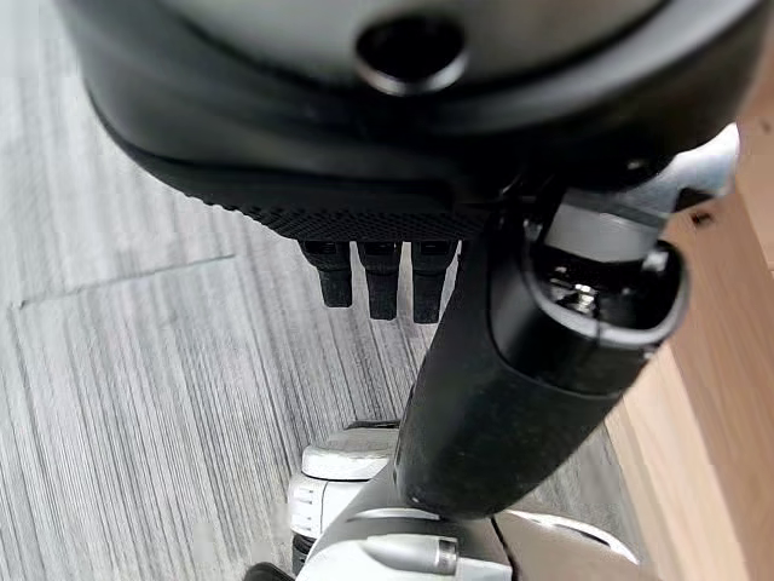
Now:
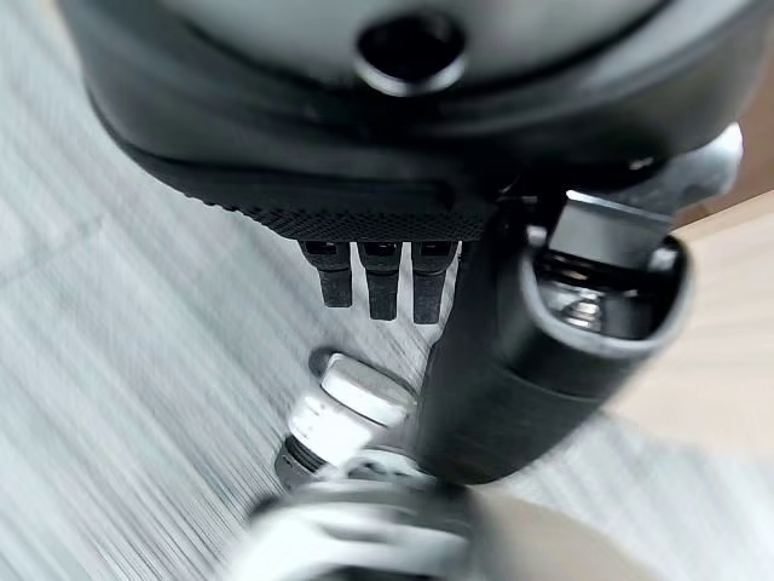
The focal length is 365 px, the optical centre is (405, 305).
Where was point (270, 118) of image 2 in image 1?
on the gripper
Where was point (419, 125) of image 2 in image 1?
on the gripper
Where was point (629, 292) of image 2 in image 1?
on the gripper
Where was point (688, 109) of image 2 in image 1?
on the gripper
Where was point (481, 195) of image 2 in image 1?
on the gripper
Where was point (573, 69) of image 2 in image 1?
on the gripper
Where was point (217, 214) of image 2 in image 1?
hidden
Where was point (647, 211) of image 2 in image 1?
on the gripper
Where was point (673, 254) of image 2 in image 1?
on the gripper
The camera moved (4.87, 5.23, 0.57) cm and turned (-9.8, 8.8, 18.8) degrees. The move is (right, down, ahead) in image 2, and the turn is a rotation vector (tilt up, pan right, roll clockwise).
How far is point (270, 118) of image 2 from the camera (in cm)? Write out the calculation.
Match in image 1: it moves with the camera, so can't triangulate
Depth: about 4.4 cm
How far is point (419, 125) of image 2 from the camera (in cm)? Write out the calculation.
Match in image 1: it moves with the camera, so can't triangulate
Depth: about 4.3 cm
